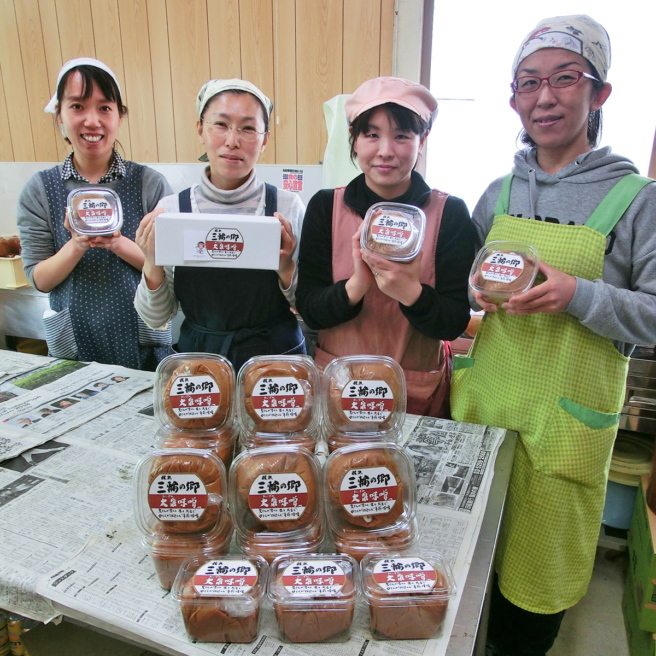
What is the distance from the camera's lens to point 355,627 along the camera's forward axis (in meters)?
0.81

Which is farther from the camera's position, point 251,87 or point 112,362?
point 112,362

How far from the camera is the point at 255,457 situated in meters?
0.91

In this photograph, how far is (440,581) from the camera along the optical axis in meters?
0.80

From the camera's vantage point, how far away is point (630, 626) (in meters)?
2.01

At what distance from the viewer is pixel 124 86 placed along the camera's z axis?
140 inches

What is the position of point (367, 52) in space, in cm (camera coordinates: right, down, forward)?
(24, -168, 303)

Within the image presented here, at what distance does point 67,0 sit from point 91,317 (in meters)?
2.91

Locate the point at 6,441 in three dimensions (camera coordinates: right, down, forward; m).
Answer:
(-0.88, 0.31, 1.36)

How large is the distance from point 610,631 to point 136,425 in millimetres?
2056

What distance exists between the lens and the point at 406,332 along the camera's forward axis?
1.49m

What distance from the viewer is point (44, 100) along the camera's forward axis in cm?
379

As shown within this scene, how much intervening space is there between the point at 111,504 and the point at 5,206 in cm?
388

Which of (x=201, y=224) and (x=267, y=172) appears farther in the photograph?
(x=267, y=172)

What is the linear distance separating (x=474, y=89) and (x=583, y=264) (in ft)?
7.13

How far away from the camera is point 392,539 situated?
90 centimetres

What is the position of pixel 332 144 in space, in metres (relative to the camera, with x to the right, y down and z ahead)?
(0.03, -1.08, 2.92)

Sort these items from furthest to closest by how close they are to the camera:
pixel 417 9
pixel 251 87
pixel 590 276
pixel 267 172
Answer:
pixel 267 172 > pixel 417 9 > pixel 251 87 > pixel 590 276

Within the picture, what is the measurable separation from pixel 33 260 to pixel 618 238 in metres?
2.00

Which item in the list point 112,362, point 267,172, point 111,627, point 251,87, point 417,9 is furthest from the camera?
point 267,172

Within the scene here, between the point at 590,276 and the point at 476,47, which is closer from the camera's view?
the point at 590,276

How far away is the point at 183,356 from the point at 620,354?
1132mm

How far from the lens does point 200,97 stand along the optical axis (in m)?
1.57
